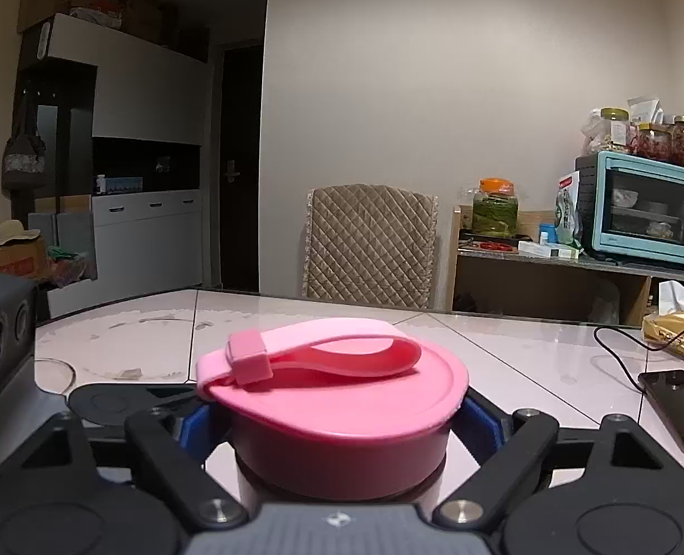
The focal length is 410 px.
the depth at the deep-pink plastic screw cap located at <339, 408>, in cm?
Close to 11.0 centimeters.

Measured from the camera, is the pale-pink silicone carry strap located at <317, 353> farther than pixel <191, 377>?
no

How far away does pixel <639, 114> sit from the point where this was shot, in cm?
The depth is 99.9 centimeters.

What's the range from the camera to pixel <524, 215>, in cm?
About 124.9 centimeters.

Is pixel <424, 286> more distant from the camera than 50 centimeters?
yes

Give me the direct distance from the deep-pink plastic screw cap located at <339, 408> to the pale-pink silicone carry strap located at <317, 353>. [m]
Estimated: 0.024 meters.

